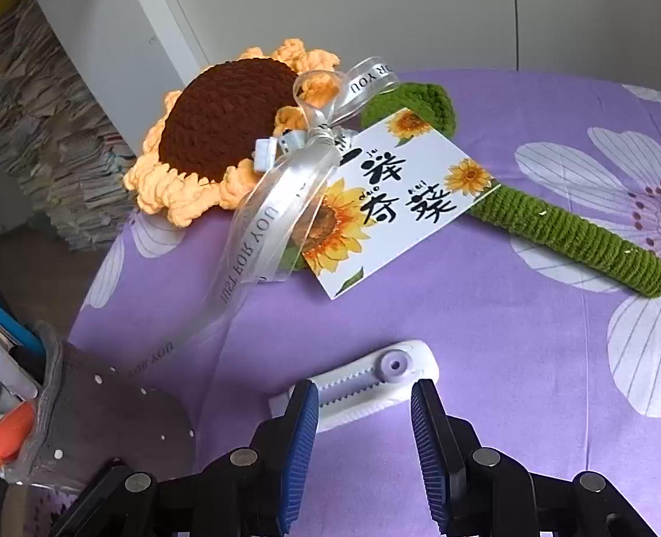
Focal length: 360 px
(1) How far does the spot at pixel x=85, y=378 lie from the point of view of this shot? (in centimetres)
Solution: 11.7 centimetres
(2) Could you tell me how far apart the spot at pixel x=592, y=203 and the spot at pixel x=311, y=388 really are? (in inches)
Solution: 8.0 inches
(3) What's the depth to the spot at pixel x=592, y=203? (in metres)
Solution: 0.181 metres
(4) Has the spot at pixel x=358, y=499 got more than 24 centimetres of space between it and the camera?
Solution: No
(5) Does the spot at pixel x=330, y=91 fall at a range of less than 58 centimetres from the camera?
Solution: Yes
